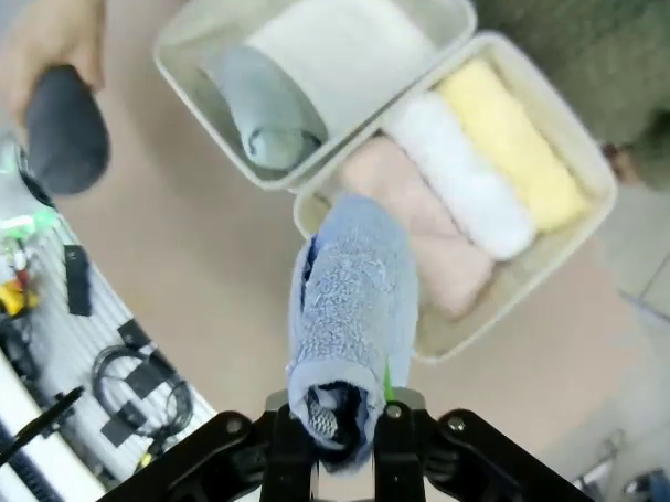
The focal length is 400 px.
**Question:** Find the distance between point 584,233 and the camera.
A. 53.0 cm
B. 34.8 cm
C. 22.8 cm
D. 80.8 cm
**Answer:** B

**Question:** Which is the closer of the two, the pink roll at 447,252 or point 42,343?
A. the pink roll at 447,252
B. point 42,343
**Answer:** A

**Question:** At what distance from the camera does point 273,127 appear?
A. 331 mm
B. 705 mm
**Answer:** A

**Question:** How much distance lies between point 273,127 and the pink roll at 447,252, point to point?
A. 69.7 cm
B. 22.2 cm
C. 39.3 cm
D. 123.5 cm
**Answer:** B

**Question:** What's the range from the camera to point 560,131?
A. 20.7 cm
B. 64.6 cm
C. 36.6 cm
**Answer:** C

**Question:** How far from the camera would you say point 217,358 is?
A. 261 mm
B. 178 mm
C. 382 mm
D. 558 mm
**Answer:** D

